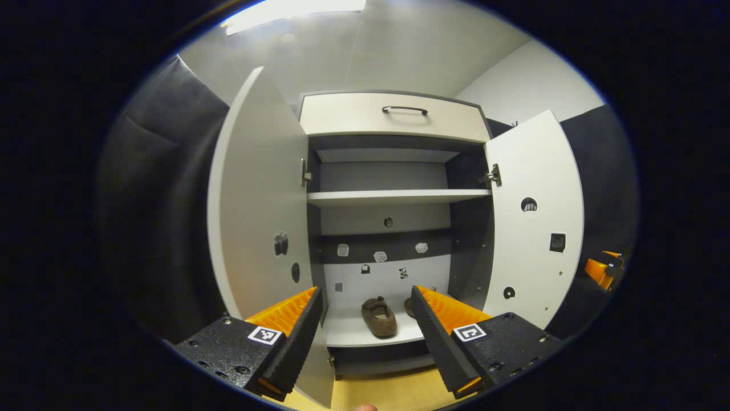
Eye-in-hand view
What depth does the camera see point (422, 161) at, in cm? Tell me briefly.
Around 65.0 centimetres.

What's the camera's distance to point (373, 132), in cm? Tell me briefly.
Roughly 39.3 centimetres.

For this image, is the camera closer to point (516, 209) or not, when compared with point (450, 201)?
yes

Is point (336, 136) at less than 21 centimetres from the camera?
no

How far is point (422, 161) away from point (373, 132), in cm? Tell me briefly.
Roughly 32.5 centimetres in a straight line.

Is point (262, 274) set back farther from the camera than point (339, 144)?
no

How far is point (262, 274) to point (450, 201), in cm? Tell me briefly.
Best guess: 59.2 centimetres.

